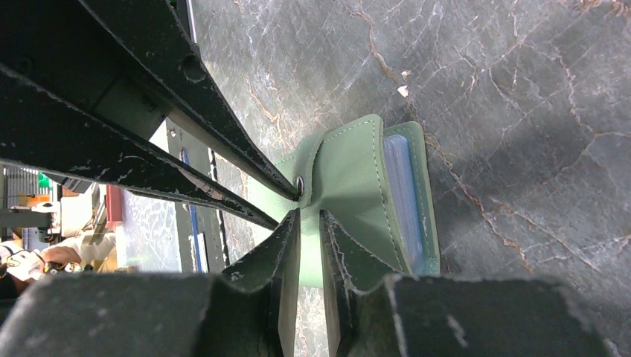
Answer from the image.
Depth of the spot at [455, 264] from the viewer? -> 5 inches
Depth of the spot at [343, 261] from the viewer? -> 3 inches
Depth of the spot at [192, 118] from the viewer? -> 4 inches
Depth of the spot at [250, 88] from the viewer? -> 10 inches
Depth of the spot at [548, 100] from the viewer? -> 4 inches
